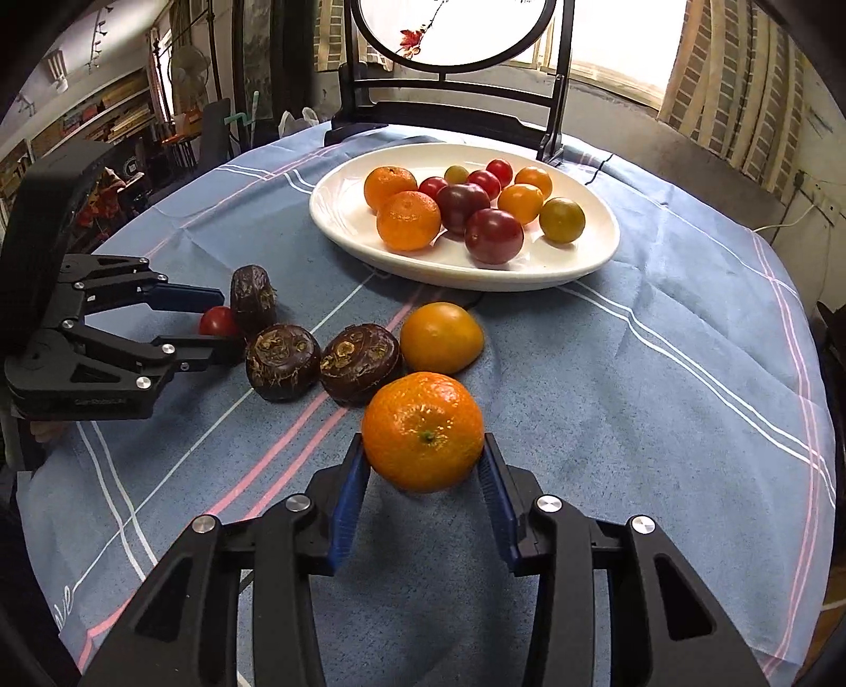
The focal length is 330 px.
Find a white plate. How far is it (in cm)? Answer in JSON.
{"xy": [339, 212], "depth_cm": 24.3}
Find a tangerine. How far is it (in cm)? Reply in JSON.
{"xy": [423, 431], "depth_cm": 10.0}
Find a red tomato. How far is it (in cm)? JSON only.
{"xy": [217, 321], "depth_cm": 15.9}
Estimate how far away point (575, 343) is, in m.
0.18
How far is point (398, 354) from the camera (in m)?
0.15
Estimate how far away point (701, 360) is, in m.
0.17
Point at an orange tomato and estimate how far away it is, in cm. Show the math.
Location: (442, 339)
Endpoints: (399, 339), (485, 339)
Apparent size = 485 − 399 = 86 px
Physical size ≈ 4.1 cm
Distance = focal length × physical size ÷ apparent size = 330 × 4.1 ÷ 86 = 15.7 cm
